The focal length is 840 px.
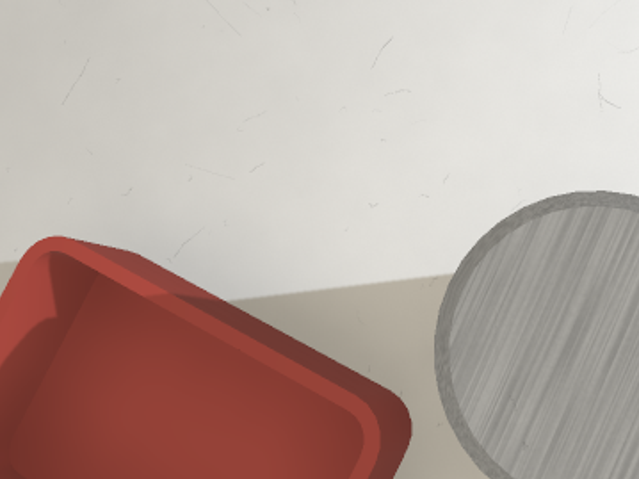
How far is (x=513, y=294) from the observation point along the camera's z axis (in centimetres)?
16.5

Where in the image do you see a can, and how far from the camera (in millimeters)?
(600,358), 158 millimeters

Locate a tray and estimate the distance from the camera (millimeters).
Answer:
(168, 454), 317 millimeters

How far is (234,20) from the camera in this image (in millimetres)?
337

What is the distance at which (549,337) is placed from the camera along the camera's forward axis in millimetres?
162

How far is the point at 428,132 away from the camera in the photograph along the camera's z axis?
30.4cm
